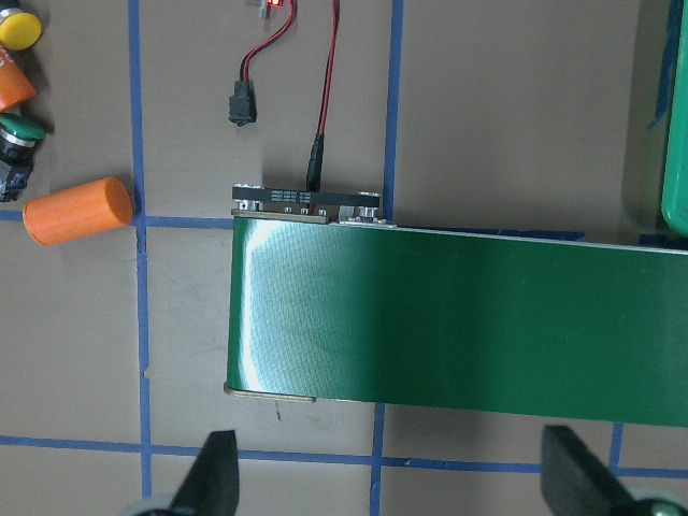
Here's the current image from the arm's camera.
- Could you estimate how far the green button seen at (23, 128) is from the camera? [inches] Roughly is fine.
= 18
- the depth at the yellow button seen at (19, 29)? [inches] Roughly is fine.
= 17
- From this vantage point, how far off is the orange cylinder seen at (97, 206)? [inches] Roughly is fine.
= 17
- Is the orange cylinder seen at (97, 206)'s width under 3.7 inches?
= Yes.
